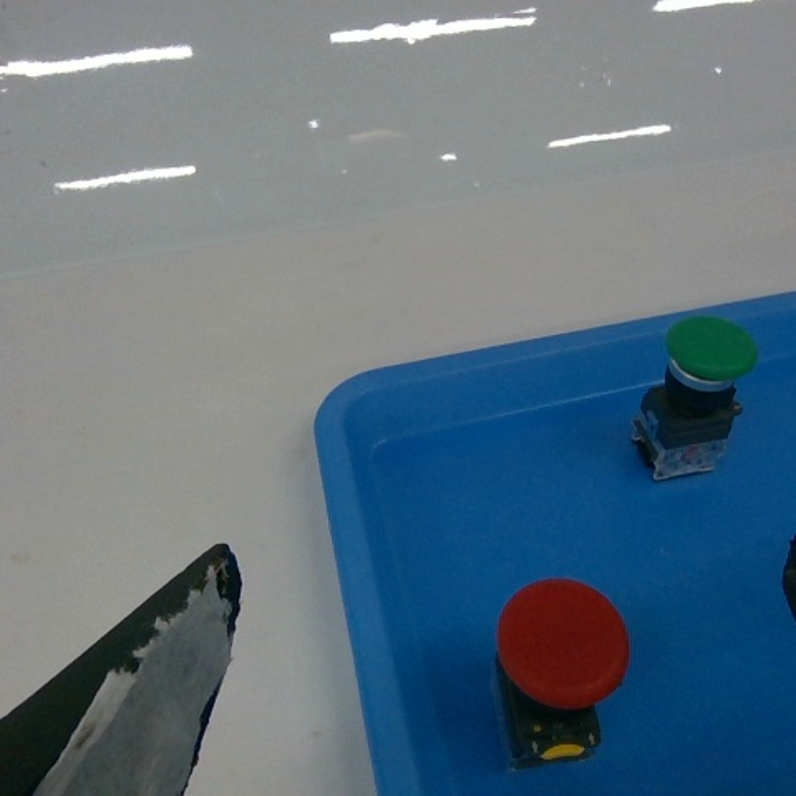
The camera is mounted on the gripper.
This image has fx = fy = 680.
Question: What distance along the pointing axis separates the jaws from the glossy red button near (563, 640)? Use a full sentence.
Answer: The approach-axis offset between the TCP and the glossy red button near (563, 640) is 57 millimeters.

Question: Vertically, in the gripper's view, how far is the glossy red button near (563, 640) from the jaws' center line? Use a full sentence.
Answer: The up/down offset of the glossy red button near (563, 640) from the tool axis, in the gripper frame, is 81 millimeters down.

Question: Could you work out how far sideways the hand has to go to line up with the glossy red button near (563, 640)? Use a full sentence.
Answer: To be in line with the glossy red button near (563, 640), the fingertips should slide 20 millimeters right.

